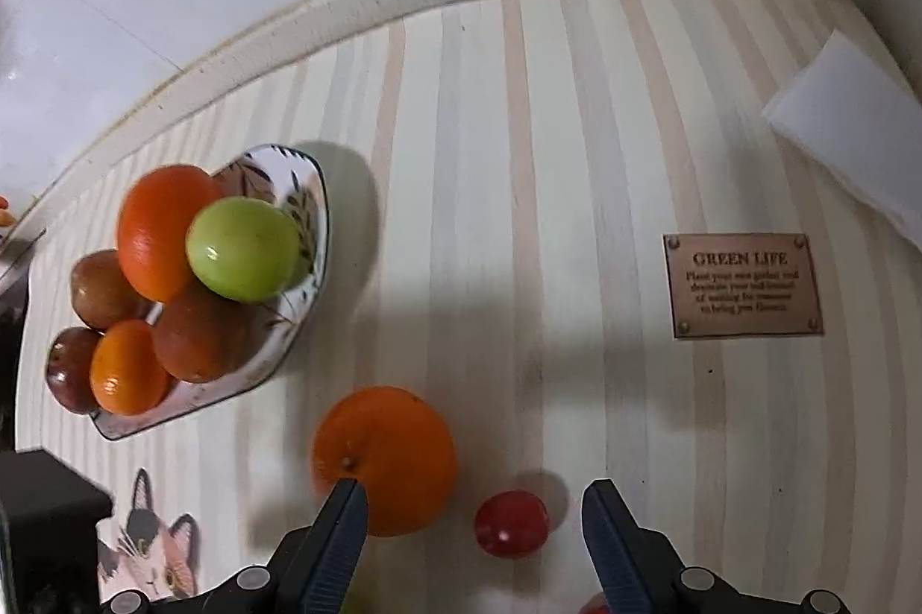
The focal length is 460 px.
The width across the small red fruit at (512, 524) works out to 1.2 inches.
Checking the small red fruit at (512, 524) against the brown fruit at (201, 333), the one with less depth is the small red fruit.
